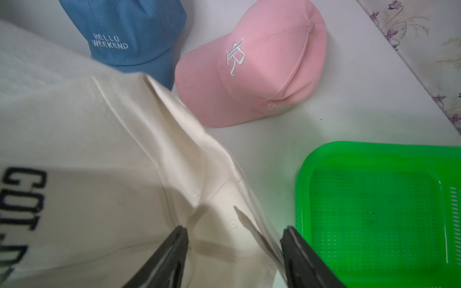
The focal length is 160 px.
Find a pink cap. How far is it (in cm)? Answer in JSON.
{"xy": [252, 73], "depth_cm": 24.5}
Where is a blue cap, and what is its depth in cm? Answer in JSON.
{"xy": [130, 31], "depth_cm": 23.9}
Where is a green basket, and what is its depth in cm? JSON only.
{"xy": [378, 195], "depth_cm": 32.0}
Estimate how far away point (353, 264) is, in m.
0.31
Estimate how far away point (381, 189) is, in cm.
32.2
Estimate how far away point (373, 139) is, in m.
0.34
